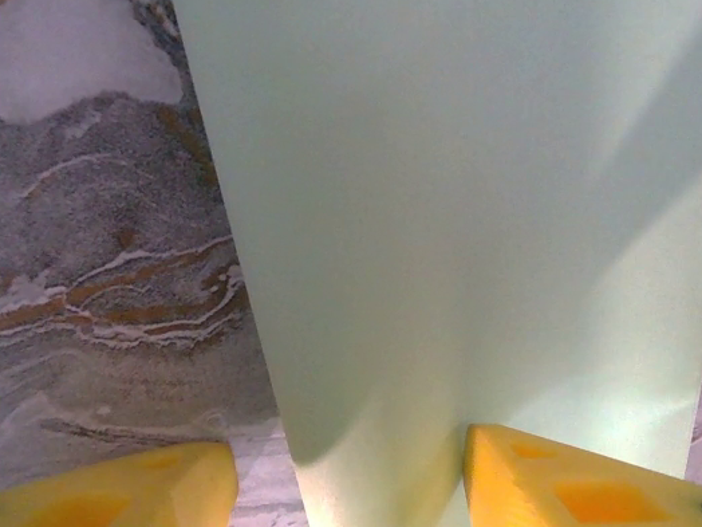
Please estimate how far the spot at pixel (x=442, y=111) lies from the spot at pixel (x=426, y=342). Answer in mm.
about 37 mm
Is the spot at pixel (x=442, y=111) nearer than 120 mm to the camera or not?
yes
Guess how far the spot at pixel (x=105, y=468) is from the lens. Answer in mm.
about 74 mm
